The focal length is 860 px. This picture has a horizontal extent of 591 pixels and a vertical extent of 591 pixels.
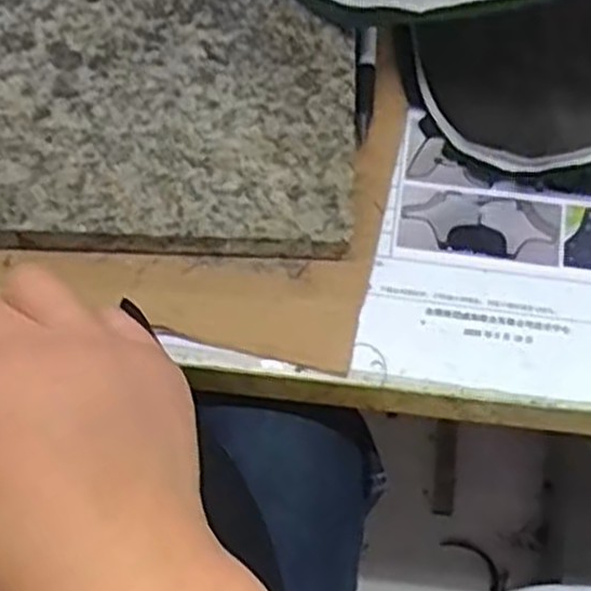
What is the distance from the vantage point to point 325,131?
1.656ft

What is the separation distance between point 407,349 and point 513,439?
0.80 m

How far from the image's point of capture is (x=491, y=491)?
119.3 centimetres

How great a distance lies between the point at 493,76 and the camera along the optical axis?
21.52 inches

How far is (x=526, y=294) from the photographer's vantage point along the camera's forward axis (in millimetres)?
496

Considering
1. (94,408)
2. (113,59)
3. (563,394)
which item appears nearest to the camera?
(94,408)

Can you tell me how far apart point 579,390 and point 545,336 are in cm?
3.6

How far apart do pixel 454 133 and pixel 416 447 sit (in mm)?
747

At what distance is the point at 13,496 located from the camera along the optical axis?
0.23 metres

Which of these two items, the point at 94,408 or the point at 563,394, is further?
the point at 563,394

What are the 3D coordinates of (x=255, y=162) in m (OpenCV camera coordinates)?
(-0.023, -0.070, 0.494)

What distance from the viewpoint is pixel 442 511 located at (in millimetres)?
1183

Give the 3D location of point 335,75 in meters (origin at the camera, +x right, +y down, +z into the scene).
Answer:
(0.021, -0.121, 0.521)

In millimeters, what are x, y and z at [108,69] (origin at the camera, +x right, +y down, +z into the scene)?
(-108, -126, 520)

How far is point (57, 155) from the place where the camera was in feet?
1.61

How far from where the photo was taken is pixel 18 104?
0.51 metres

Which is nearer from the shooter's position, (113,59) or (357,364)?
(357,364)

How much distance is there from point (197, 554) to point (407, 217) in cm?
30.9

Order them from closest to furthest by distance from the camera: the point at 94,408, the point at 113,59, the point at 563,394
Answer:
the point at 94,408 → the point at 563,394 → the point at 113,59

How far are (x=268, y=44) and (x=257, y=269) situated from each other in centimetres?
13.3

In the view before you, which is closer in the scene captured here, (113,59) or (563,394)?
(563,394)

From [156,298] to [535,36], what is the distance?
0.27m

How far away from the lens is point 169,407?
0.27 metres
